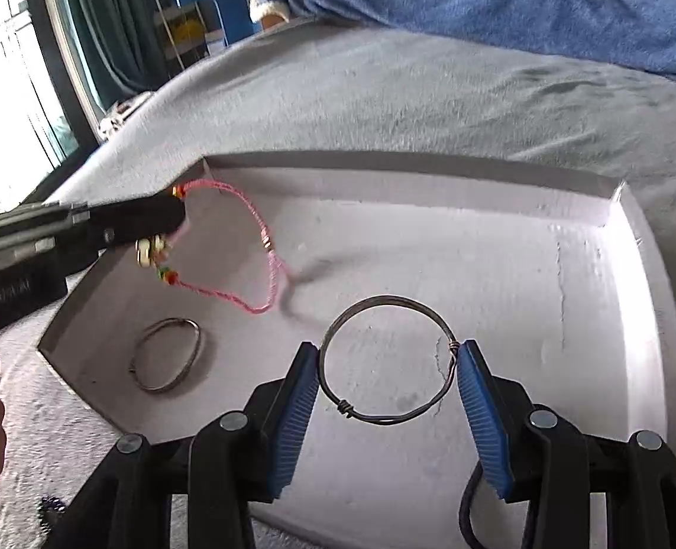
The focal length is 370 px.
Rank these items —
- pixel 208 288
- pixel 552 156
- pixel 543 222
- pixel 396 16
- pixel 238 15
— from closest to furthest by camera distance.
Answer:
pixel 543 222, pixel 208 288, pixel 552 156, pixel 396 16, pixel 238 15

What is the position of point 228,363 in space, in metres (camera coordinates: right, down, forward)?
(-0.054, 0.043, 0.169)

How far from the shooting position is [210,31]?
5.339ft

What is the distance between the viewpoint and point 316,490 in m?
0.12

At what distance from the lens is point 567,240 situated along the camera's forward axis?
172 millimetres

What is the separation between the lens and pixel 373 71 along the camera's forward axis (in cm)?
43.8

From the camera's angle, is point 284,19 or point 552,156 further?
point 284,19

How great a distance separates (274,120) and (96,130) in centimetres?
187.2

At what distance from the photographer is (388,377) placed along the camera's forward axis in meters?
0.15

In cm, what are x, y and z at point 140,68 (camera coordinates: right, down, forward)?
(-109.5, -106.4, 150.5)

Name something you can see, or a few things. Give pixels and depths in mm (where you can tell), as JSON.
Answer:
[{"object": "metal ring", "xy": [165, 356]}, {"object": "pink cord bracelet", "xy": [248, 254]}, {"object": "wire bangle", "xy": [390, 361]}, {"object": "white tray", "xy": [402, 172], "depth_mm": 206}, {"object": "bed", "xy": [449, 101], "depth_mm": 327}]

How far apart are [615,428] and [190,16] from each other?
7.710 ft

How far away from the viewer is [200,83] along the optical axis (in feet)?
1.70

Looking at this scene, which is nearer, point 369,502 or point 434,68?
point 369,502

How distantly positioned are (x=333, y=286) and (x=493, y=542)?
5.54 inches

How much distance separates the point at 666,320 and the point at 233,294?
212mm

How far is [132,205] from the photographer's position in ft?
0.43

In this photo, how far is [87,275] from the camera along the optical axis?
18.9cm
